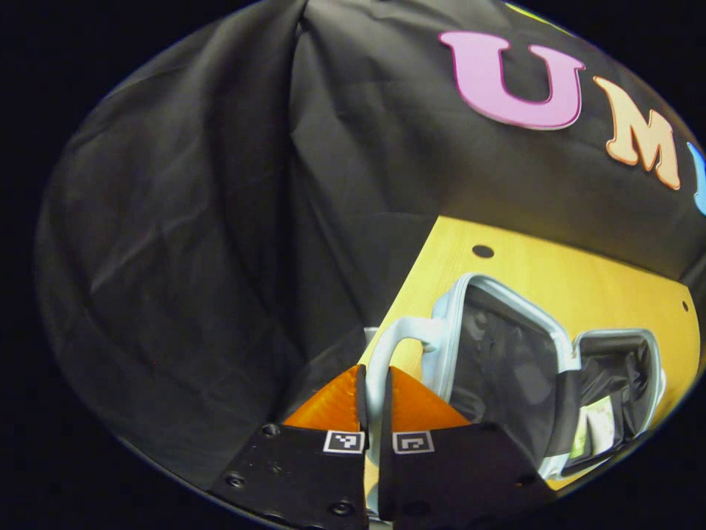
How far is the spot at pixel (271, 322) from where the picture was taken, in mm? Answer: That's 622mm.
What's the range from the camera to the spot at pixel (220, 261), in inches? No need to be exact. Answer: The depth is 18in.
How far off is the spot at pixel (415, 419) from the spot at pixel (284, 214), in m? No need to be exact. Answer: Estimated: 0.61m.
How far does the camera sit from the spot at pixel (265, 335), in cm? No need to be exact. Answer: Around 60cm.
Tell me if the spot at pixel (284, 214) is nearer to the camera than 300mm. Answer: nope
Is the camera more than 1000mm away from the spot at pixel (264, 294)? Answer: nope
